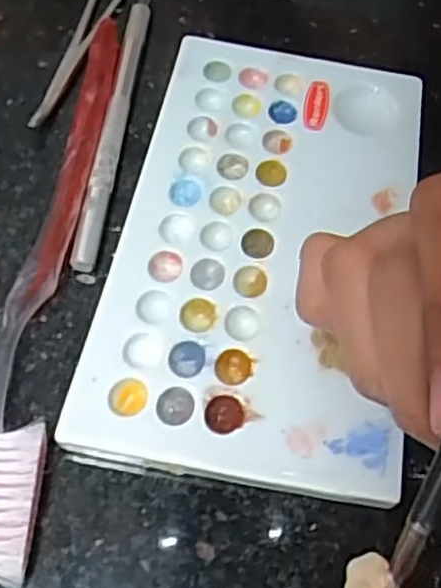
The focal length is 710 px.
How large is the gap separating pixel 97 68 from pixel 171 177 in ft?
0.182

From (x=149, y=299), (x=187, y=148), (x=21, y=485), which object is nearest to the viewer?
(x=21, y=485)

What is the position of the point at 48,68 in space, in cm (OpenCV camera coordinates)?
(-6.5, -8.6, 27.1)

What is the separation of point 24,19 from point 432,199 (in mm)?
209

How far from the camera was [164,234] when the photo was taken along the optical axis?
9.12 inches

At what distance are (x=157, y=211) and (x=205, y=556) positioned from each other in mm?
101

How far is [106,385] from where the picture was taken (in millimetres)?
210

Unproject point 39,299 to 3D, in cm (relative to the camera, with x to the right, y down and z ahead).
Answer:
(-5.4, 0.0, 22.7)

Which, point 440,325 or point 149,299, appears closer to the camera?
point 440,325

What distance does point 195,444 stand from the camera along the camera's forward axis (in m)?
0.204

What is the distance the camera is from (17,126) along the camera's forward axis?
0.846ft

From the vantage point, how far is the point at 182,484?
21.0 cm

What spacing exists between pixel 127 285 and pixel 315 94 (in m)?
0.099

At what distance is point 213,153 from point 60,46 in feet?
0.277

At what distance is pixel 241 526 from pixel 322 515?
0.88 inches

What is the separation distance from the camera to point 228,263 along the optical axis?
227 mm

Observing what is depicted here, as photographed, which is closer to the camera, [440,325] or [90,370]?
[440,325]

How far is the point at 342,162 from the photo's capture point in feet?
0.798

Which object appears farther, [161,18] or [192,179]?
[161,18]

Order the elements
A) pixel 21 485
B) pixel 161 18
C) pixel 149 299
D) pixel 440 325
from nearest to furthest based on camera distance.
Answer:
pixel 440 325 < pixel 21 485 < pixel 149 299 < pixel 161 18

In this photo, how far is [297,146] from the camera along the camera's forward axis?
245 millimetres

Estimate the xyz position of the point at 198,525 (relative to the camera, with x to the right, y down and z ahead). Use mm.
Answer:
(-5, 61, 206)

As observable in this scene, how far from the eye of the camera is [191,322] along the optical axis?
22.2 cm
